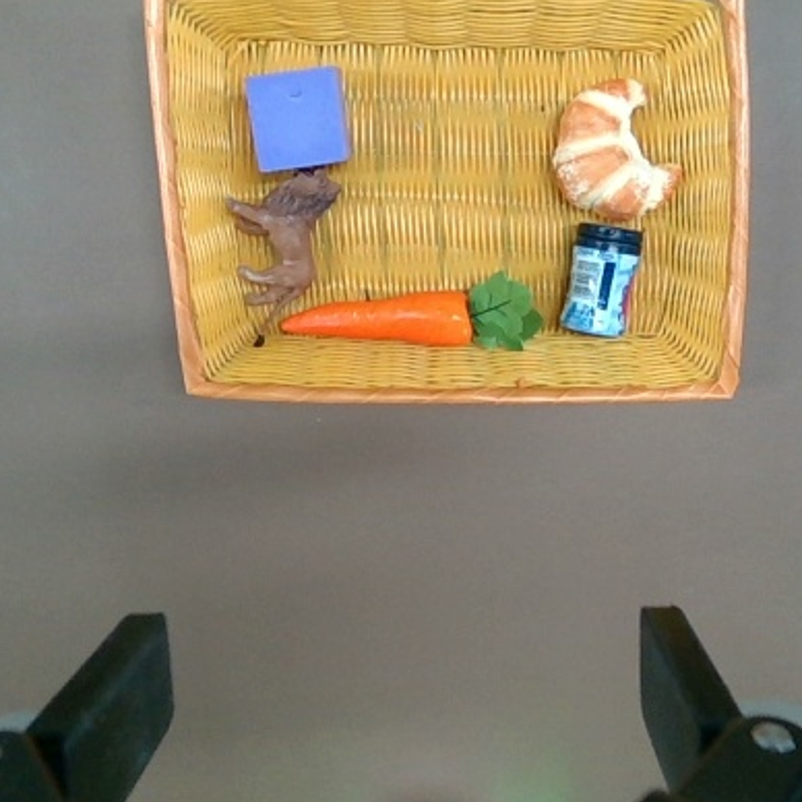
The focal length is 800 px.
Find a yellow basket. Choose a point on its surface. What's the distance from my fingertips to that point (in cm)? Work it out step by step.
Where the fingertips would meet: at (409, 621), depth ≈ 16.4 cm
Yellow basket: at (464, 67), depth ≈ 58.5 cm
Ahead = object depth − fingertip depth = 58.5 − 16.4 = 42.1 cm
Right of the fingertips ≈ 1.2 cm
Down from the fingertips ≈ -25.2 cm
Total distance = √(ahead² + right² + down²) = √(42.1² + 1.2² + (-25.2)²) = 49.1 cm
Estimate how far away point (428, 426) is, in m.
0.631
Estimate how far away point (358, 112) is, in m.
0.589
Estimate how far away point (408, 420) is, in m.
0.630
